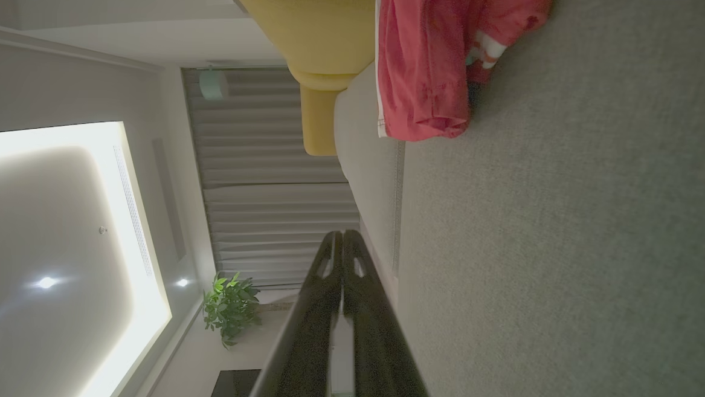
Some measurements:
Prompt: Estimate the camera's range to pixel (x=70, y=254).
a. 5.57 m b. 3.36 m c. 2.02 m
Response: c.

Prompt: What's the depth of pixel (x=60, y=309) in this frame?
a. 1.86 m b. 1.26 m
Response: a.

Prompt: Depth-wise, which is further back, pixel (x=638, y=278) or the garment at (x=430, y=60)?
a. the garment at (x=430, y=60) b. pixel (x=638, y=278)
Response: a.

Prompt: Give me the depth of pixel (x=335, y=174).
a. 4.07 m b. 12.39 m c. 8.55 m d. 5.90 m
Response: a.

